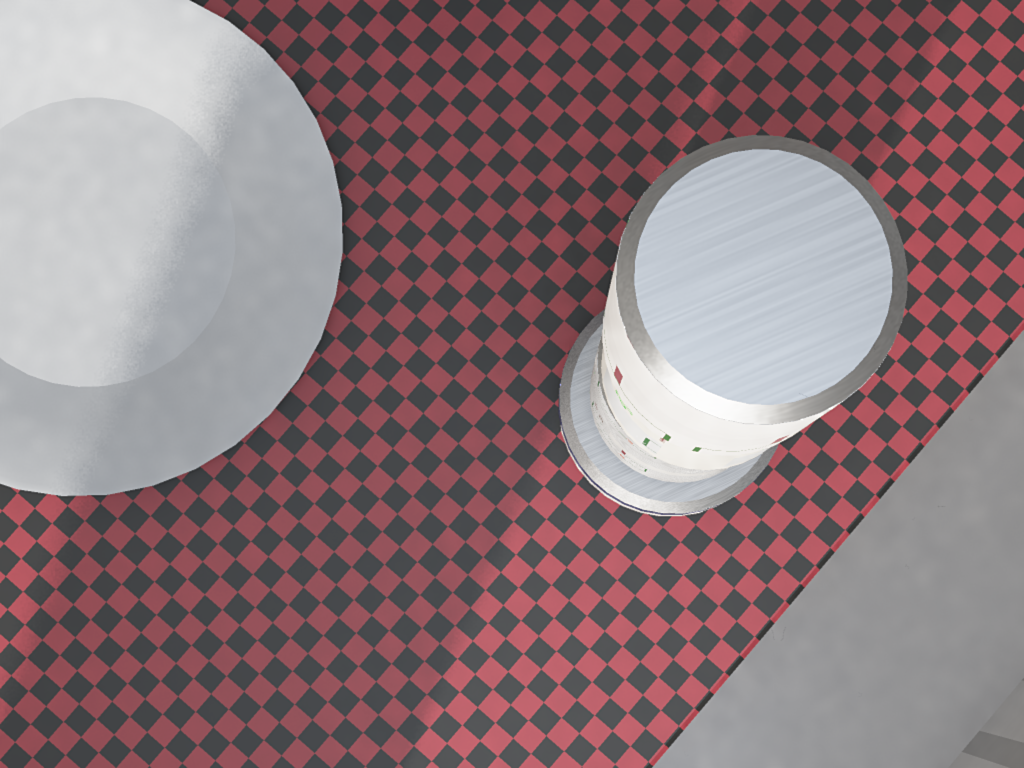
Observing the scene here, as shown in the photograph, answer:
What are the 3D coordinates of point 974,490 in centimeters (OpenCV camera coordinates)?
(29.0, 6.7, 156.7)

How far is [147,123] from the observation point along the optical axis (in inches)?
38.14

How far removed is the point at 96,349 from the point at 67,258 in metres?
0.037

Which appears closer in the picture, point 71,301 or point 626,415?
point 626,415

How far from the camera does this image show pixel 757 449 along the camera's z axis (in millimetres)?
662

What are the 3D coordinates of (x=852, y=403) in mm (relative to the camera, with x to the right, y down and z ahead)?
(131, 7, 961)

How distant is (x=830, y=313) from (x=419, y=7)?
17.68 inches

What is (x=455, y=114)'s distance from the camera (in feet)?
3.189

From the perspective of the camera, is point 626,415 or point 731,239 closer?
point 731,239

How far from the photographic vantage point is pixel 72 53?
3.166 feet

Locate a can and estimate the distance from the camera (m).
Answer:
(751, 294), 0.561 m

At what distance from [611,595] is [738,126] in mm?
188

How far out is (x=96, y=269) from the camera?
0.964 metres

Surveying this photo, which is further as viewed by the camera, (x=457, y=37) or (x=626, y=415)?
(x=457, y=37)

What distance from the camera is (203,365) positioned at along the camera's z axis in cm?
95.6

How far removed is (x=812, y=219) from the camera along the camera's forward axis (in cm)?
56.2

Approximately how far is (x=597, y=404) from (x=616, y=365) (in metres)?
0.225

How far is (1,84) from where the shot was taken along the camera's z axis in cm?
96.5
